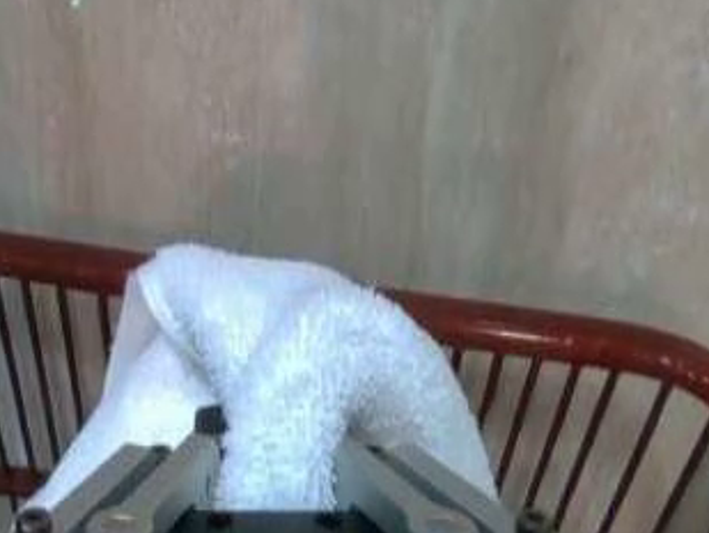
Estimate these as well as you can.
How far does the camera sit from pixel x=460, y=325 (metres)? It's about 0.325 metres away.
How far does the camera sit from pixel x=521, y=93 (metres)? It's about 0.312 metres away.
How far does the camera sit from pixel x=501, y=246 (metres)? It's about 0.350 metres away.
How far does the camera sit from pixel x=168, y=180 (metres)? It's about 0.336 metres away.
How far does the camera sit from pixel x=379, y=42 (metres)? It's about 0.301 metres away.
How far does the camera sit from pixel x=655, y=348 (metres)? It's about 0.337 metres away.
